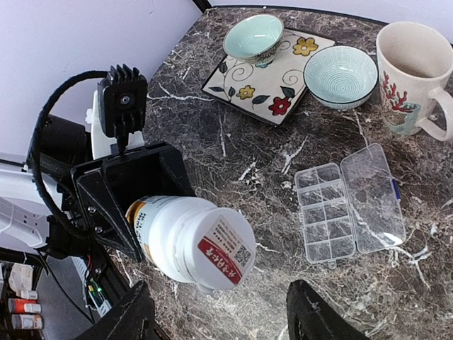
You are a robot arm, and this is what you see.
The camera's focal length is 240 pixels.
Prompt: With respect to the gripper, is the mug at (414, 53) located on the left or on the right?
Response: right

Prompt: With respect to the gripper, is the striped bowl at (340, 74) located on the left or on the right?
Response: right

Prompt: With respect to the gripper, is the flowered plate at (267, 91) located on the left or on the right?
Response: right

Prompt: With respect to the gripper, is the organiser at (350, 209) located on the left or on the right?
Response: right

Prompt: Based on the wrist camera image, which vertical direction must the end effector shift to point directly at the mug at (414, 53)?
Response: up

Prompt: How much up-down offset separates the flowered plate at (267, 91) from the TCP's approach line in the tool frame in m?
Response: up by 0.037 m

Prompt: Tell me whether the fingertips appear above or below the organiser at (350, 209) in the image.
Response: below

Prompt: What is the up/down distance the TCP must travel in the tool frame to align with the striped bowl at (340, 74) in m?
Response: up by 0.082 m

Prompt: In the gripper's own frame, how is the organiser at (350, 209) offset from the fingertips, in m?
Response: right by 0.172 m / down by 0.083 m / forward by 0.177 m

